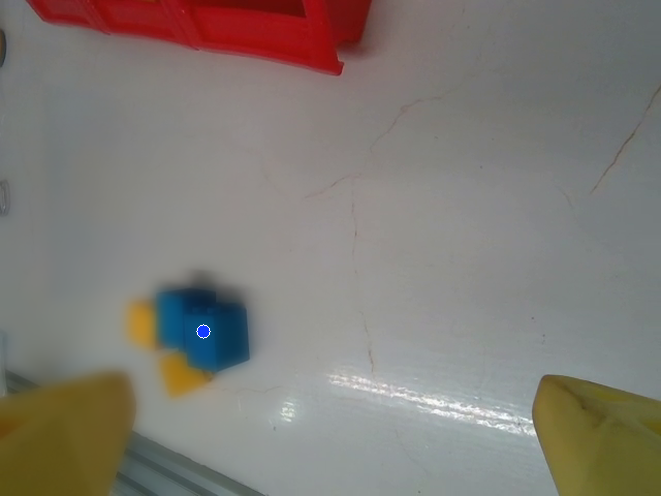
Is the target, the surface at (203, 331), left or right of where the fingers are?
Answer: Left.
